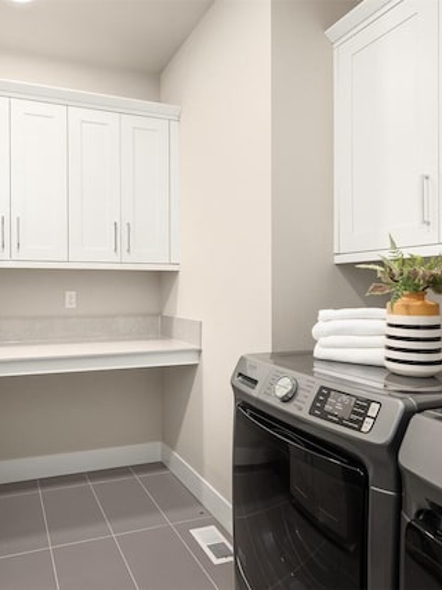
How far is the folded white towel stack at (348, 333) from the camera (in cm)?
136.7
